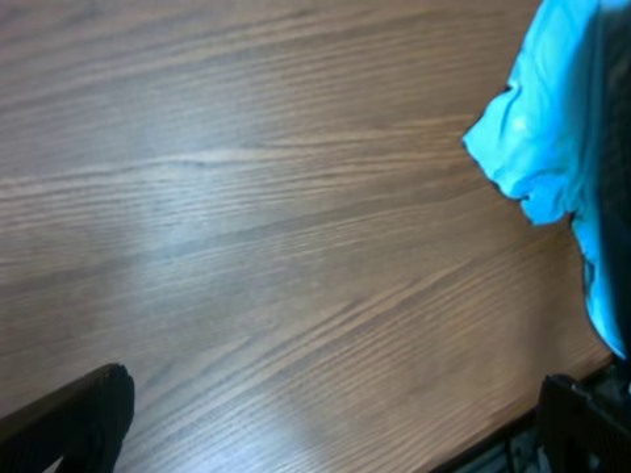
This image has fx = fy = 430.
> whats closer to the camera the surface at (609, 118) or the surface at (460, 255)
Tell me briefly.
The closer one is the surface at (460, 255).
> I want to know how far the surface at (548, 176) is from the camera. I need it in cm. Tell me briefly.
51.8 cm.
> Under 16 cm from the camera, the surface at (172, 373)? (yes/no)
no
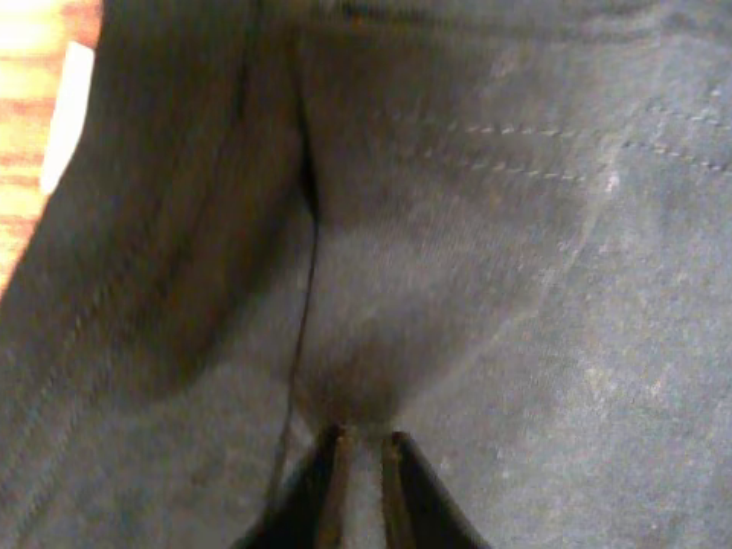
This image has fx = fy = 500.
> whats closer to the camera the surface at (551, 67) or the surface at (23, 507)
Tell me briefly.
The closer one is the surface at (551, 67).
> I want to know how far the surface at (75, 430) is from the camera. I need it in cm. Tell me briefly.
10.6 cm.
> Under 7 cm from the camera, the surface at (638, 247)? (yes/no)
no
